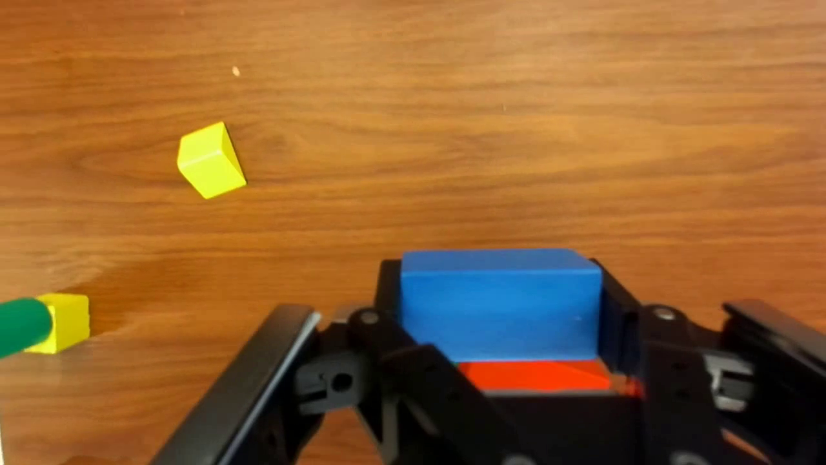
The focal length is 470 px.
From the camera's view, relative to the blue block seen at (x=497, y=304), the yellow block seen at (x=208, y=160) is on the left.
In terms of distance from the viewer, the yellow block seen at (x=208, y=160) is, compared with the blue block seen at (x=497, y=304), farther.
Vertical direction in the photo, the yellow block seen at (x=208, y=160) to the blue block seen at (x=497, y=304): down.
